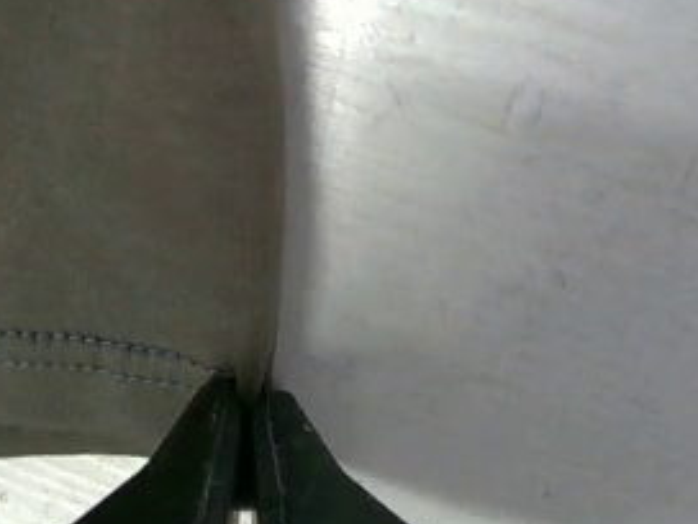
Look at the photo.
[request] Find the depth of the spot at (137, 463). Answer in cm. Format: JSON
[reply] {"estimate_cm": 16}
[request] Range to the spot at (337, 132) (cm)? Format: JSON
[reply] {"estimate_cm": 13}
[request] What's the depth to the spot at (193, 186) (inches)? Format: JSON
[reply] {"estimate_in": 5}
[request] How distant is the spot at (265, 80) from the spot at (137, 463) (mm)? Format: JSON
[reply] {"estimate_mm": 70}
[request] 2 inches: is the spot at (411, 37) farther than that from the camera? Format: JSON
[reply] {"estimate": true}
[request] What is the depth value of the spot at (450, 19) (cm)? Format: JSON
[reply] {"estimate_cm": 12}
